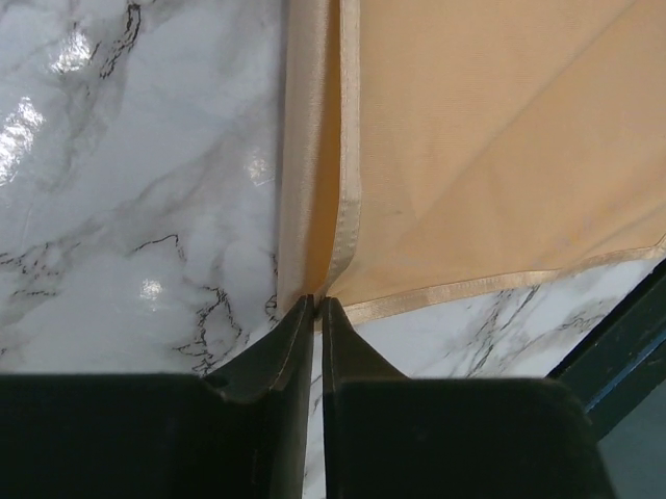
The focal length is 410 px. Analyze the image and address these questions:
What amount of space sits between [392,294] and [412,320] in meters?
0.03

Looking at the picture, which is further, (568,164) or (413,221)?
(568,164)

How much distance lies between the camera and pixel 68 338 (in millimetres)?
138

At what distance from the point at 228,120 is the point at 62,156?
0.05 metres

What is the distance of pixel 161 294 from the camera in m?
0.14

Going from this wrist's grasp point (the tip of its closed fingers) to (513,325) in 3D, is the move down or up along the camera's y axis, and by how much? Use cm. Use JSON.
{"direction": "down", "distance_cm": 2.3}

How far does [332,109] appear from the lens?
0.13m

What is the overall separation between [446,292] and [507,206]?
0.05 metres

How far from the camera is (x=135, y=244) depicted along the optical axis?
133 millimetres

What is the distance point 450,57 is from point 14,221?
0.485 ft

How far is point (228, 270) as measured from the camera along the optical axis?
0.15 meters

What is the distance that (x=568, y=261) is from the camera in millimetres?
214

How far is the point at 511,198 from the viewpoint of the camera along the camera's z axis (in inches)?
7.17

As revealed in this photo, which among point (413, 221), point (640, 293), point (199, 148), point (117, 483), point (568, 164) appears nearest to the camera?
point (117, 483)

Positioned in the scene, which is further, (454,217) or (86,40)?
(454,217)

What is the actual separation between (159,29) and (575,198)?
0.622 ft

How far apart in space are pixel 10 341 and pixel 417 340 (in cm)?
16.7

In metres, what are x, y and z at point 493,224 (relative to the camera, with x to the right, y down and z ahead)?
(0.072, -0.014, 0.184)

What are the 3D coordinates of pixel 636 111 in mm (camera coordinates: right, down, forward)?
(142, -67, 190)

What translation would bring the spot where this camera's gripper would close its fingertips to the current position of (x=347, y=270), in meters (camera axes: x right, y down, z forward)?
(0.011, -0.012, 0.008)

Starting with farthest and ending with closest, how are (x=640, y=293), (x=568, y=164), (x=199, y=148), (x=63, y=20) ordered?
1. (x=640, y=293)
2. (x=568, y=164)
3. (x=199, y=148)
4. (x=63, y=20)

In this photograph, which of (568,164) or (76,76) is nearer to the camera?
(76,76)

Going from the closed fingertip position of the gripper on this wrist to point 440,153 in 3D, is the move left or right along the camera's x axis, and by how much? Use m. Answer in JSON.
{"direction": "right", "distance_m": 0.046}

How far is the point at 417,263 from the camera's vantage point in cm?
17.6

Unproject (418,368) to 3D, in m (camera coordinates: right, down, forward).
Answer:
(0.045, 0.061, 0.218)

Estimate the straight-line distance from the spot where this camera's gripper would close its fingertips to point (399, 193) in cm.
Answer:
5.2

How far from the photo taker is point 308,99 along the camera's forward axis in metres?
0.12
